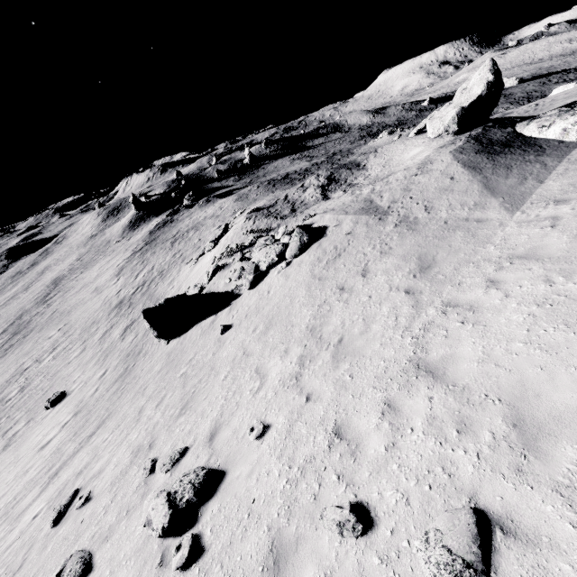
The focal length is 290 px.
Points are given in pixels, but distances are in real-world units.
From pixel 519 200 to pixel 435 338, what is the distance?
22.8ft

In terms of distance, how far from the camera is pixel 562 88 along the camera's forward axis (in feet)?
117

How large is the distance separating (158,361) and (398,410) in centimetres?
1354

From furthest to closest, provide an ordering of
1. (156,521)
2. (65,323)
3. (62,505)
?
(65,323)
(62,505)
(156,521)

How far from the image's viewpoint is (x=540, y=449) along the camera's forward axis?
3.71 meters

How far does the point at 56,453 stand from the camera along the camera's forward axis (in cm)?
1340

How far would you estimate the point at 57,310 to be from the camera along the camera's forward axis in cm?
3878

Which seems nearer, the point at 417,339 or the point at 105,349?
the point at 417,339

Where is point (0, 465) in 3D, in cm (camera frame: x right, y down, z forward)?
(-1592, 979, 1595)

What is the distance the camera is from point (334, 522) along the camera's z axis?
4.24 metres

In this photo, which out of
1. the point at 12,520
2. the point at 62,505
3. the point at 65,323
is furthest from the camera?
the point at 65,323

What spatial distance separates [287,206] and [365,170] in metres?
7.66

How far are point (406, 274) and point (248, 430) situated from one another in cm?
645

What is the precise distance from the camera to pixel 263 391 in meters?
8.30

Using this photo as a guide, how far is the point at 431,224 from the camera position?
35.9 feet

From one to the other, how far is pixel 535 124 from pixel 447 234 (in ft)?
28.1

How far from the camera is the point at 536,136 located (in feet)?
42.0

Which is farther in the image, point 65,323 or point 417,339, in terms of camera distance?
point 65,323

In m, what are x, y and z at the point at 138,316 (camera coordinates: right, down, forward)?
(-12.61, 2.39, 24.23)

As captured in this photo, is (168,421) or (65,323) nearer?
(168,421)

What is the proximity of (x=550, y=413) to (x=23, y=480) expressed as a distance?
19.0 meters

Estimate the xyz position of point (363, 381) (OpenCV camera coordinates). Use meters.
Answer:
(1.72, 2.13, 6.59)

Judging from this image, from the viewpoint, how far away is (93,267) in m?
50.5
